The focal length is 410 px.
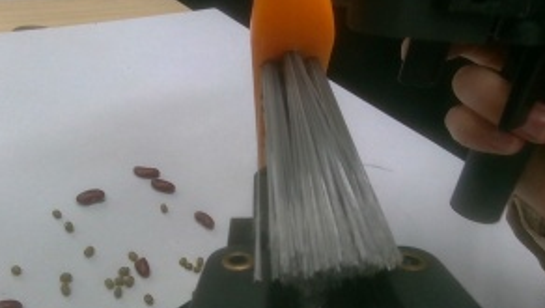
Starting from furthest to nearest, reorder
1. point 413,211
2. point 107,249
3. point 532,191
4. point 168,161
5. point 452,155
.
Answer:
1. point 452,155
2. point 413,211
3. point 168,161
4. point 107,249
5. point 532,191

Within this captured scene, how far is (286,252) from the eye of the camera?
0.071 meters

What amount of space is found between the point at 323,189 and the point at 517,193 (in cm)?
15.3

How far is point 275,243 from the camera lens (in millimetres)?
74

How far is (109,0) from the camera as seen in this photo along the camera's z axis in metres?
0.518

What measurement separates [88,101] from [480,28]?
0.283 metres

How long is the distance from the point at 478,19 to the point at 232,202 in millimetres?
205

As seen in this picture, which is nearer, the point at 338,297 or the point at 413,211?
the point at 338,297

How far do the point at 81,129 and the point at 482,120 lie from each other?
0.252 meters

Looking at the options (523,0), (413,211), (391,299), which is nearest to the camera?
(391,299)

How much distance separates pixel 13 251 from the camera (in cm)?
19.9

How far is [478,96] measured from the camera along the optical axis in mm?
162

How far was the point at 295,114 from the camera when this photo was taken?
0.096 m

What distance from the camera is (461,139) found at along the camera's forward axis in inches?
6.92

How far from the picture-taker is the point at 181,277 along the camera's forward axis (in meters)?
0.224

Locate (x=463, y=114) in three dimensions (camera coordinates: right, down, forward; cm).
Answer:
(8.1, -1.6, 17.3)

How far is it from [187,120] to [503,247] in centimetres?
31.2

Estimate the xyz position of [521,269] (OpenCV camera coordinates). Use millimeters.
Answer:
(223, 104, 362)

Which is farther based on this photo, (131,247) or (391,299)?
(131,247)

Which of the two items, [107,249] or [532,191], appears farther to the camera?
[107,249]

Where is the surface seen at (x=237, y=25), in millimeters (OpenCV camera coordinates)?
(-48, -176, 560)

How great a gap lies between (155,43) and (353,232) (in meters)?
0.405

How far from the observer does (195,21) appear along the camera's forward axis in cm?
51.6
